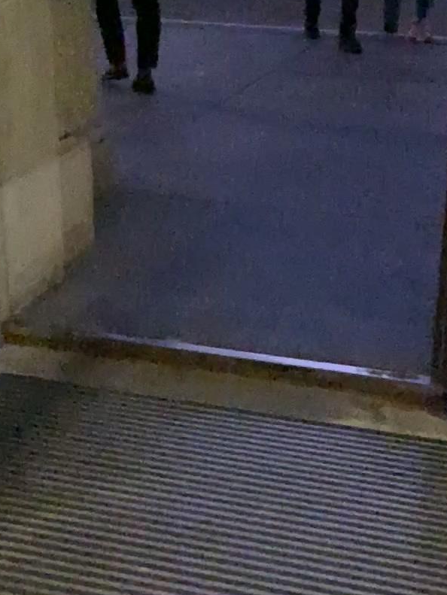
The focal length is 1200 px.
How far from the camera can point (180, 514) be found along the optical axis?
276 cm

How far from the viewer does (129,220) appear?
4602 mm

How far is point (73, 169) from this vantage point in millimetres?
4100

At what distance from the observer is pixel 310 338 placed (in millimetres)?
3578

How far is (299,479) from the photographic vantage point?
2908 millimetres

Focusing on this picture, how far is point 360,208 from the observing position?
4756 mm

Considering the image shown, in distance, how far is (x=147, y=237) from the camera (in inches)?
175

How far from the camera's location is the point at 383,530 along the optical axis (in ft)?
8.87
